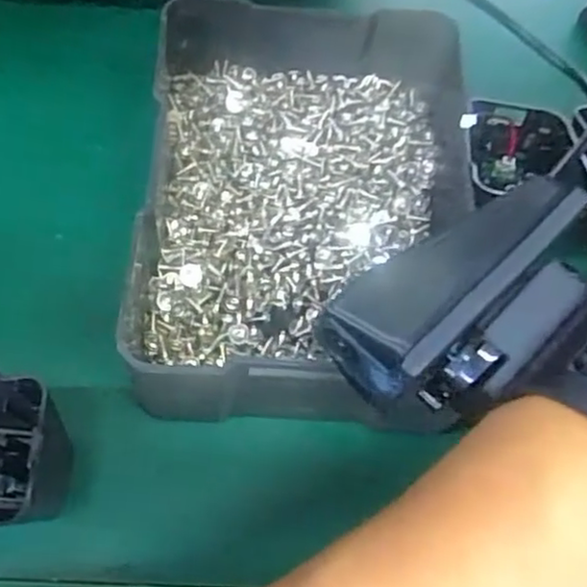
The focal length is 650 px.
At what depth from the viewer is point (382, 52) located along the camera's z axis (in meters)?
0.285

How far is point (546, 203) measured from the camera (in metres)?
0.172

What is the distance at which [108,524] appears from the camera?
0.205 meters

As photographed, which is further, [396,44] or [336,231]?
[396,44]

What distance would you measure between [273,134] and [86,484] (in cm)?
15.5

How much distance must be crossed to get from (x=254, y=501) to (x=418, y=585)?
0.350 feet

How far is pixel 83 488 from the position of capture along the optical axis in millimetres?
208

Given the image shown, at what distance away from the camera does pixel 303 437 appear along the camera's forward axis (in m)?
0.225

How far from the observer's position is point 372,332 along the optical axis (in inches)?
5.92

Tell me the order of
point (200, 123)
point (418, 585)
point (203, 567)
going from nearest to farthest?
point (418, 585) → point (203, 567) → point (200, 123)

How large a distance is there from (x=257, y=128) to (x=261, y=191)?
1.18 inches

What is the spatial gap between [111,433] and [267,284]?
7.9 centimetres

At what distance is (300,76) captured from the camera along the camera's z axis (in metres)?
0.285

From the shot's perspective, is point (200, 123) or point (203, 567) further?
point (200, 123)

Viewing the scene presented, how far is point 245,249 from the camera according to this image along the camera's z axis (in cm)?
25.0

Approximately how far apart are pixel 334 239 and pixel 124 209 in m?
0.085

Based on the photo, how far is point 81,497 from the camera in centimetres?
20.7

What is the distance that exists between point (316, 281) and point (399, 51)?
0.107m

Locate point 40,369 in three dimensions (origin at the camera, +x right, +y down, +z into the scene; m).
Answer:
(-0.091, 0.027, 0.225)

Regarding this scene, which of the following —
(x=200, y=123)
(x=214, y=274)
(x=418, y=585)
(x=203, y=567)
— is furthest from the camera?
(x=200, y=123)

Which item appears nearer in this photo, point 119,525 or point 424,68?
point 119,525

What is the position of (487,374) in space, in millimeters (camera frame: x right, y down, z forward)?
(43, 18, 149)

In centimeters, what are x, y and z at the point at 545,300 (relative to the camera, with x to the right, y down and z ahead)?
(5.6, 0.2, 15.3)
